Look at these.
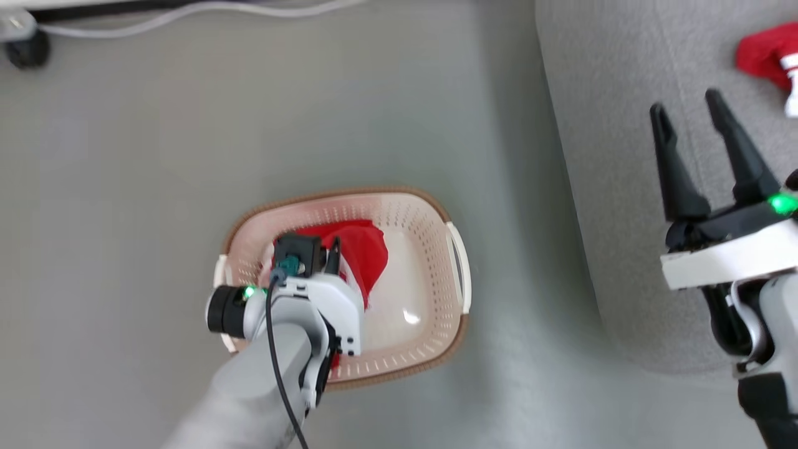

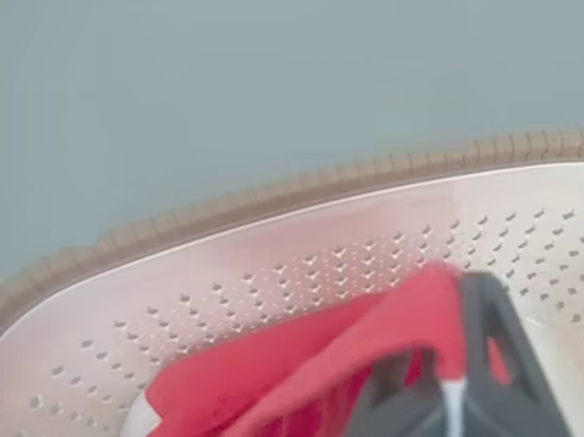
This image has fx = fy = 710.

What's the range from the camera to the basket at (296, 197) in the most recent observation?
about 25.6 cm
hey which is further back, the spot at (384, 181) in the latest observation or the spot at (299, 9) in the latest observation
the spot at (299, 9) in the latest observation
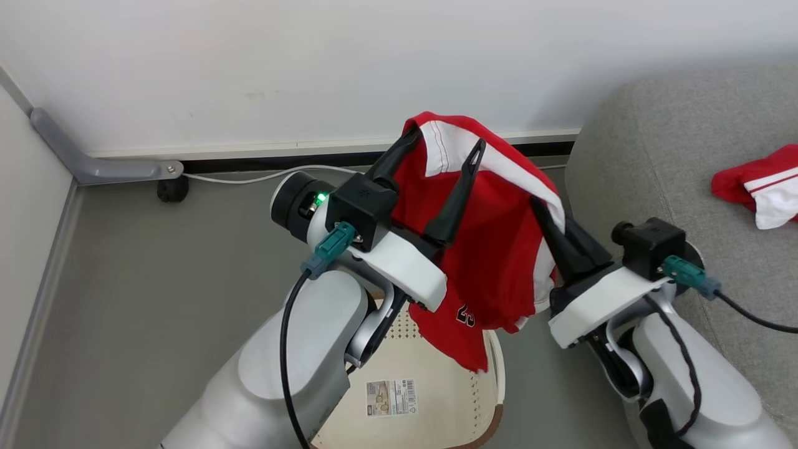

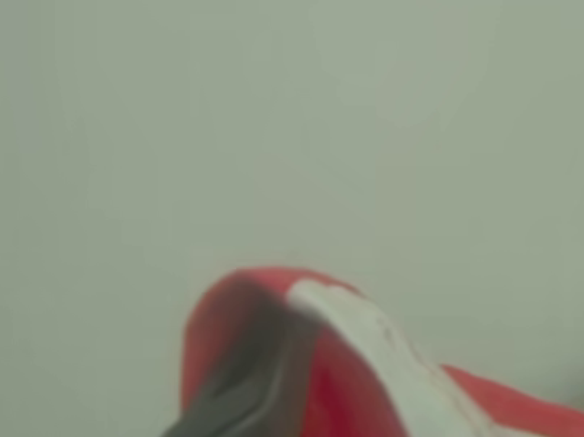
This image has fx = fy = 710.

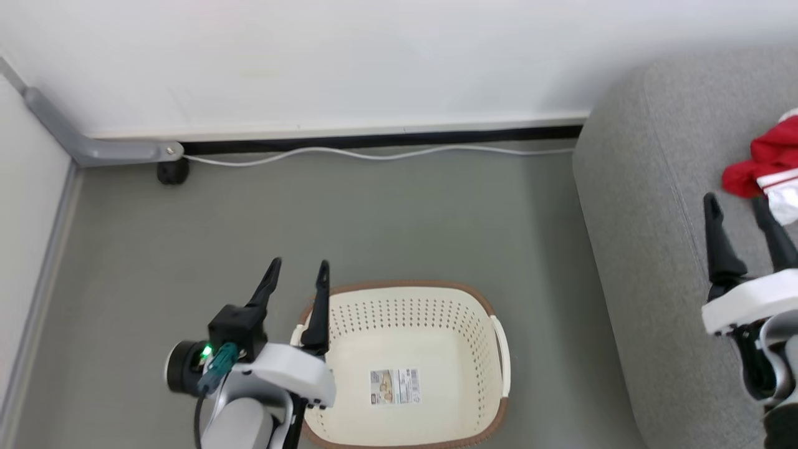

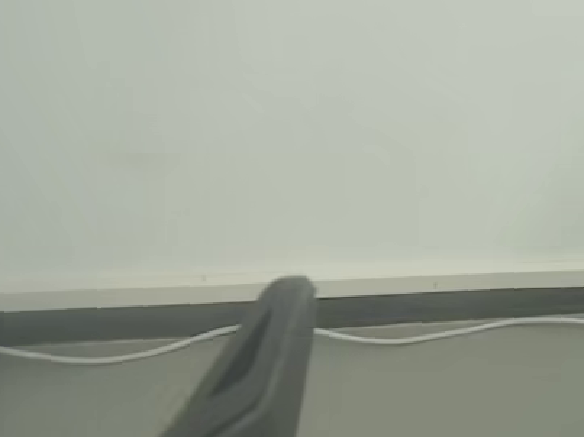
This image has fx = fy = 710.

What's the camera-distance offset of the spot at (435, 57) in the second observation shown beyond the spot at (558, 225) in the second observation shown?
about 15.8 cm
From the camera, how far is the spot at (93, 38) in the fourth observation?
about 51.9 cm
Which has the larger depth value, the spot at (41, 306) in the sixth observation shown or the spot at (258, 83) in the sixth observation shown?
the spot at (41, 306) in the sixth observation shown
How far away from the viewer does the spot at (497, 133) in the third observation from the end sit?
about 66.1 cm
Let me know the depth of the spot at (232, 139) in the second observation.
about 44.2 cm
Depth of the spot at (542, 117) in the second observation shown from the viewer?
about 43.1 cm
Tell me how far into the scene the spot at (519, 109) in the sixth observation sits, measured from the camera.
about 63.2 cm
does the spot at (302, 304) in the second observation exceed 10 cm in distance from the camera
yes
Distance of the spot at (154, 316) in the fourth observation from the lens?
about 57.9 cm
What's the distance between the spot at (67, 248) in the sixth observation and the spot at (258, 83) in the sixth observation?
about 25.7 cm
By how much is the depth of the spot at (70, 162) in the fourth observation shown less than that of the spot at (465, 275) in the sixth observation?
21.6 cm
